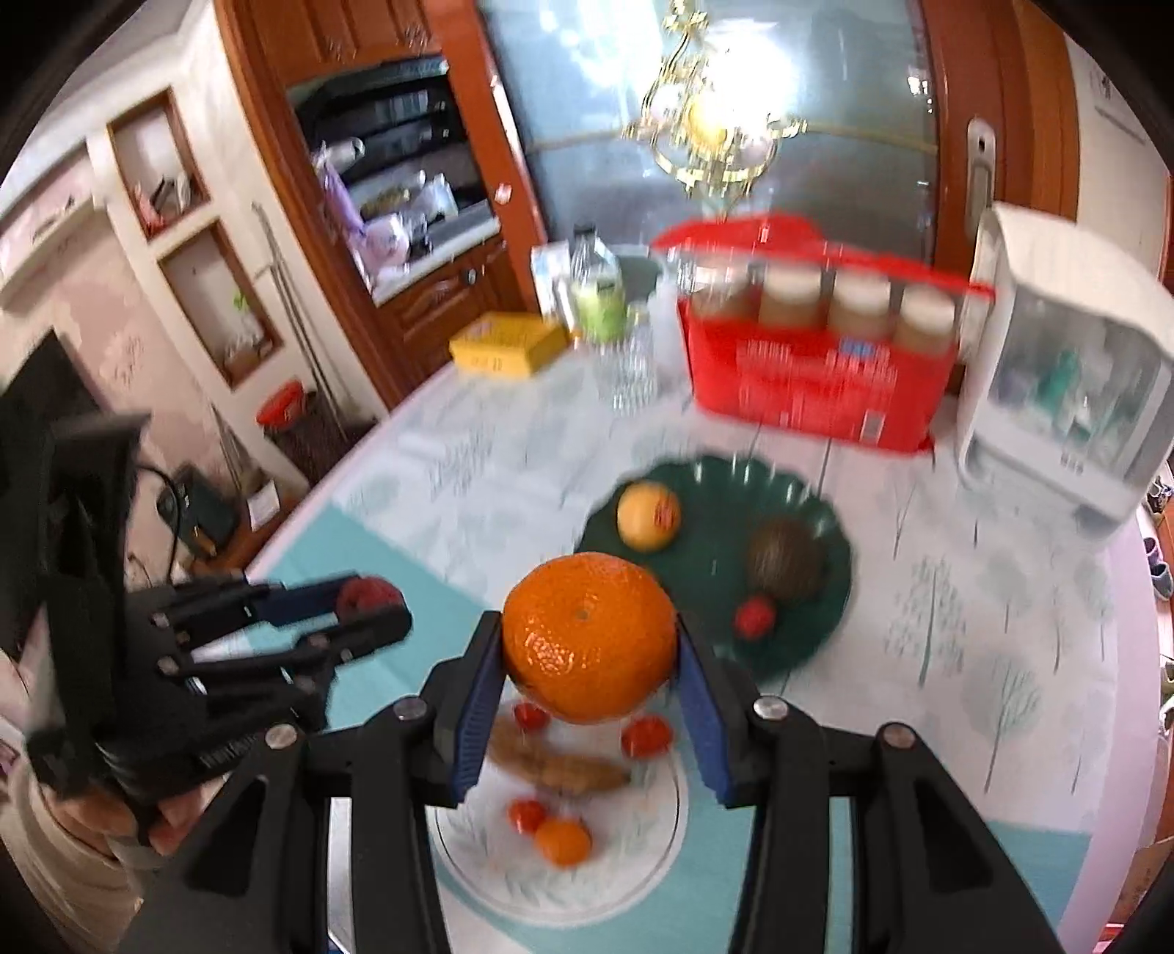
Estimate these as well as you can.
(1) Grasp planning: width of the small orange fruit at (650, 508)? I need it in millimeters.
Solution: approx. 56mm
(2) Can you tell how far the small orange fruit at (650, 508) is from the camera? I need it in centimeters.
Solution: approx. 38.2cm
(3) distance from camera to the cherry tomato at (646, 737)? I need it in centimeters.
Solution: approx. 28.1cm
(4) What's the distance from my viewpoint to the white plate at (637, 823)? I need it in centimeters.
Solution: approx. 26.1cm
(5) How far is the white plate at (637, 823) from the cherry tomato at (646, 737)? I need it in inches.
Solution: approx. 2.7in
